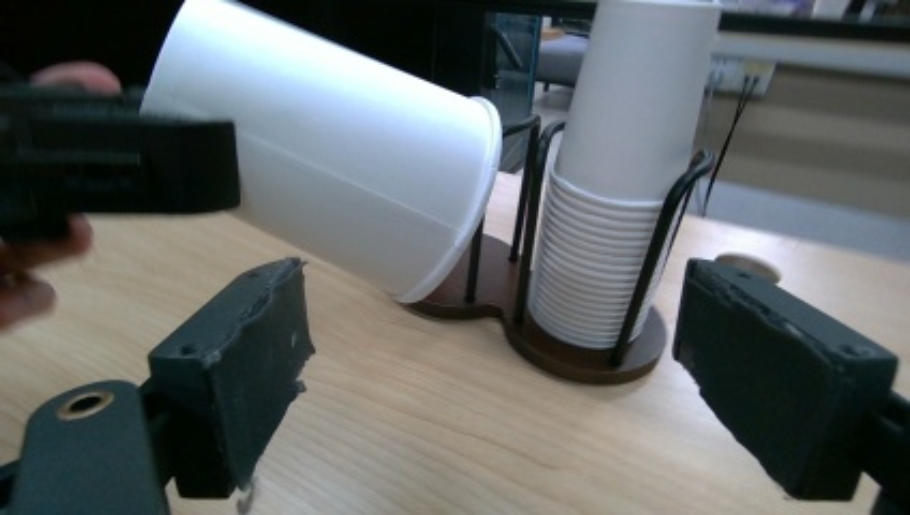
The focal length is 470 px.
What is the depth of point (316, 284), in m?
0.352
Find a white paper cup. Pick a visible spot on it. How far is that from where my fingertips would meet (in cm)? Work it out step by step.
Where the fingertips would meet: pixel (490, 284), depth ≈ 11.2 cm
White paper cup: pixel (368, 146), depth ≈ 12.8 cm
Ahead = object depth − fingertip depth = 12.8 − 11.2 = 1.6 cm
Right of the fingertips ≈ -3.2 cm
Down from the fingertips ≈ -3.7 cm
Straight-line distance = √(ahead² + right² + down²) = √(1.6² + (-3.2)² + (-3.7)²) = 5.1 cm
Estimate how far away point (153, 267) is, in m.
0.364
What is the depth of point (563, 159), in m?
0.249
